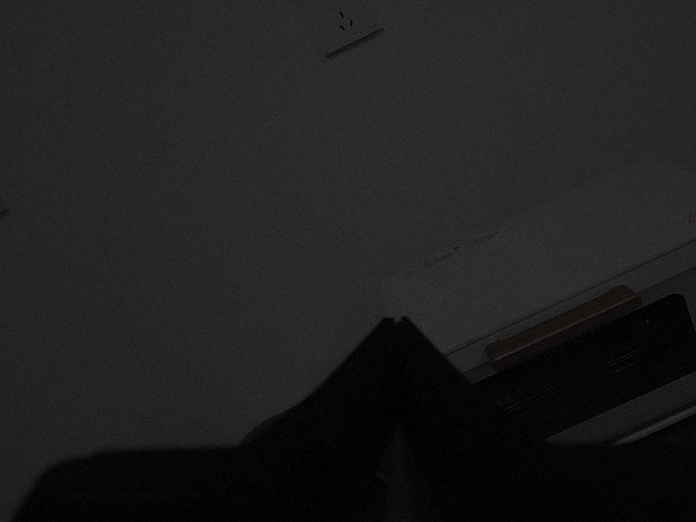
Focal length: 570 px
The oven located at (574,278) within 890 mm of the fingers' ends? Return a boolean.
True
